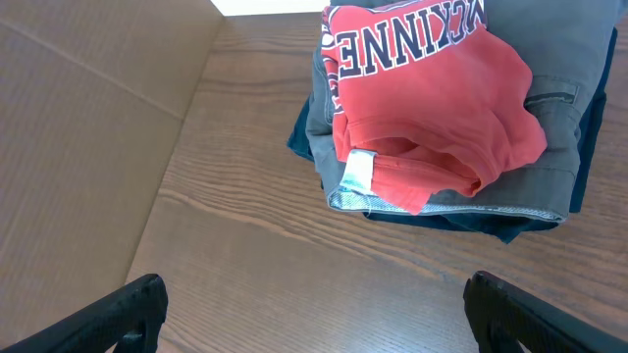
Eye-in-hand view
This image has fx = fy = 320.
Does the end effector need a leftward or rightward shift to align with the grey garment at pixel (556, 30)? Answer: right
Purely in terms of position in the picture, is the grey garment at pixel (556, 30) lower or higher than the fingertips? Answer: higher
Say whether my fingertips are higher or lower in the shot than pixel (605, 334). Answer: higher
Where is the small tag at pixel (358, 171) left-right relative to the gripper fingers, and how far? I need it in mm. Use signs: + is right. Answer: +37
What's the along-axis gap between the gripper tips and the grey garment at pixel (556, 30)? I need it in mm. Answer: 225
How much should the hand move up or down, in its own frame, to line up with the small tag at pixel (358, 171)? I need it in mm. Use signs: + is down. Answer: +47
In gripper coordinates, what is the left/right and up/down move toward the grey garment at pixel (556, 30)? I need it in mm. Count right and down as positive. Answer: +205, -66
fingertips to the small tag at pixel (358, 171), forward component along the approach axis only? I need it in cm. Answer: 18.5
